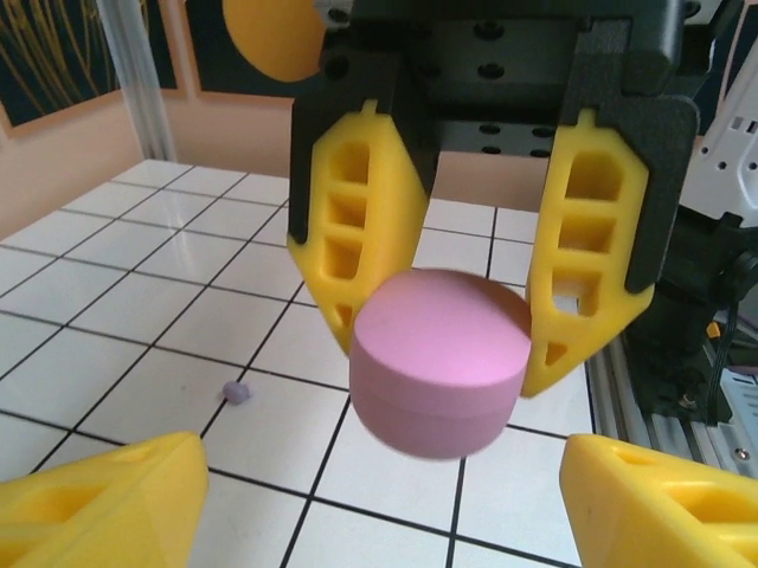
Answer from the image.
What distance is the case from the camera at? 3.8 in
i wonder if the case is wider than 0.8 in yes
